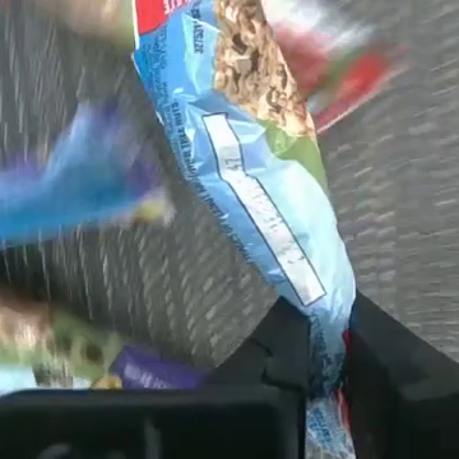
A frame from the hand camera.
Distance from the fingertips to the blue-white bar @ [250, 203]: 41 mm.
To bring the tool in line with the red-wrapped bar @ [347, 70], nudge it right.
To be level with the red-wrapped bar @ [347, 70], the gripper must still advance 55 mm.
